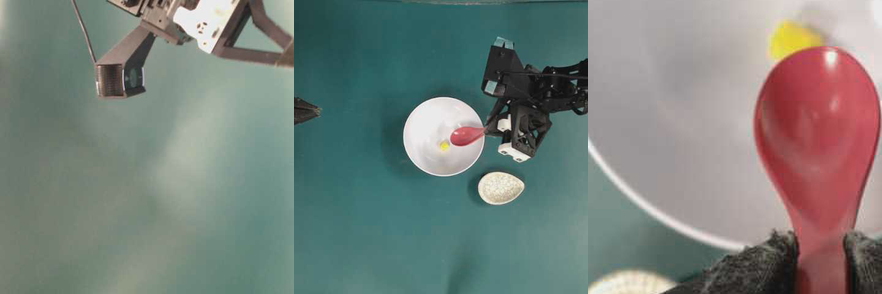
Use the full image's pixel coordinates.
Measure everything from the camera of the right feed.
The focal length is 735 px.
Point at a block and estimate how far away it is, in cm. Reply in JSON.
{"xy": [795, 38], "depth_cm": 24.9}
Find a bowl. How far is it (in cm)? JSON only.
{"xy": [646, 74], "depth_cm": 25.0}
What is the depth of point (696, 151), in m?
0.24
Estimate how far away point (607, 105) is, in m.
0.24
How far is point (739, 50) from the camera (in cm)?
26.4
